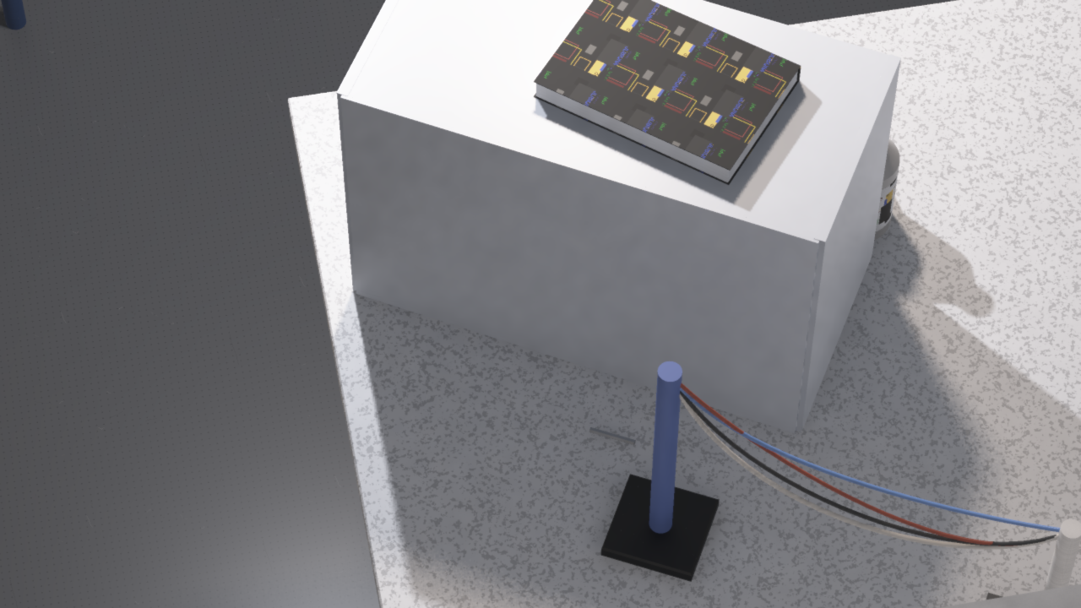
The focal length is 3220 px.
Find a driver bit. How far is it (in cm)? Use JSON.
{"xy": [612, 436], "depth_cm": 322.8}
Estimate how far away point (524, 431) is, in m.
3.237
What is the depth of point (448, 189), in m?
3.119
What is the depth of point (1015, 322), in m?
3.313
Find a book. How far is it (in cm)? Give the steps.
Location: (668, 84)
Edge pixels: (566, 35), (768, 127)
Apparent span = √((768 - 566)² + (127 - 35)²) = 222 px
Real span ≈ 21.4 cm
Depth = focal length × real span / apparent span = 3220 × 21.4 / 222 = 310.4 cm
